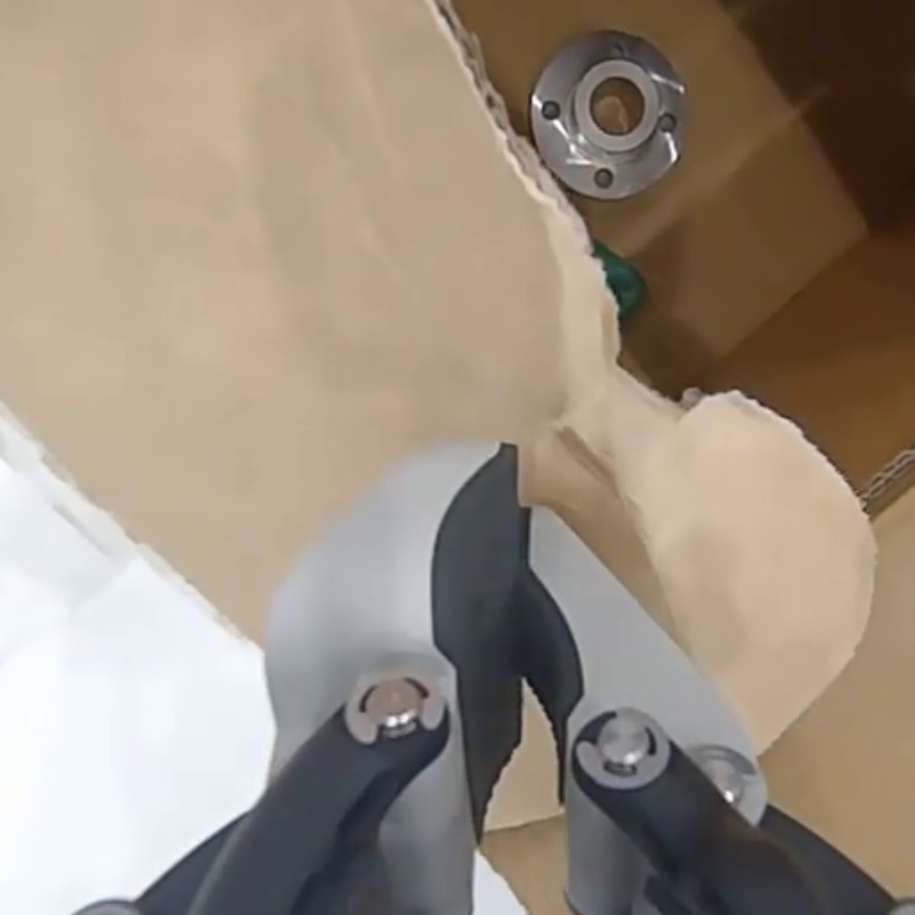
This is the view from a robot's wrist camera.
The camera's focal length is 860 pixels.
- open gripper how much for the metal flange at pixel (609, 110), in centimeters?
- Best guess: 5.7 centimeters.
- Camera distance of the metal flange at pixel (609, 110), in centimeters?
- Depth: 30.2 centimeters.
